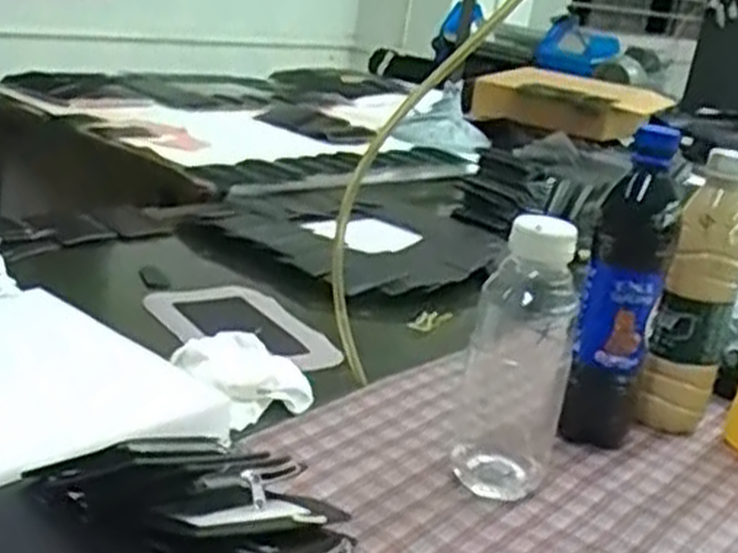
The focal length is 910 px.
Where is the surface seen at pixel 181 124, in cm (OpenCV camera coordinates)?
(-33.5, -27.1, 162.7)

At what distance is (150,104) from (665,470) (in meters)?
1.262

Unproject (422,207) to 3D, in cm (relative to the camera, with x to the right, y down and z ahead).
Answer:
(9.4, -12.0, 159.6)

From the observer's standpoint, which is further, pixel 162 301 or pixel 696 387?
pixel 162 301

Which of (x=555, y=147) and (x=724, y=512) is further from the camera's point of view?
(x=555, y=147)

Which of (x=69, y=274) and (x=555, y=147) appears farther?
(x=555, y=147)

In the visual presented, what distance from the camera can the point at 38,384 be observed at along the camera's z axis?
759 millimetres

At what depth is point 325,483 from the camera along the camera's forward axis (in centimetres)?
60.0

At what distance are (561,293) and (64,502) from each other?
0.319m

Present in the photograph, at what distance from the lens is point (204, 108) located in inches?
67.71

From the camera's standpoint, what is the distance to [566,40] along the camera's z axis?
91.81 inches

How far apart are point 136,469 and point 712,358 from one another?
461 mm

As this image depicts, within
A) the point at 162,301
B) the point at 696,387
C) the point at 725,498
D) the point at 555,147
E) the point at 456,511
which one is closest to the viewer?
the point at 456,511

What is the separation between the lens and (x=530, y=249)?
0.569 m

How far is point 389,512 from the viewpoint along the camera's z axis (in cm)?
57.7

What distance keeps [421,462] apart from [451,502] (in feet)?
0.171

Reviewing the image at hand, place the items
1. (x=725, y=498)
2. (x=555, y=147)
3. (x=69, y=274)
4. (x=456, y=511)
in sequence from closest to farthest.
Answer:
(x=456, y=511)
(x=725, y=498)
(x=69, y=274)
(x=555, y=147)

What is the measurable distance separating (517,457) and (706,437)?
0.665 feet

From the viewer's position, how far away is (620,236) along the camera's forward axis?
657 mm

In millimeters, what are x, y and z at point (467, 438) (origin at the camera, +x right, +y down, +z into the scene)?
(71, 117, 662)

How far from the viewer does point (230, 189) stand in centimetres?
130.4

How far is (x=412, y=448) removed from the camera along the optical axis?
2.163 ft

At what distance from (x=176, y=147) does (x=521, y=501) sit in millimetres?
1032
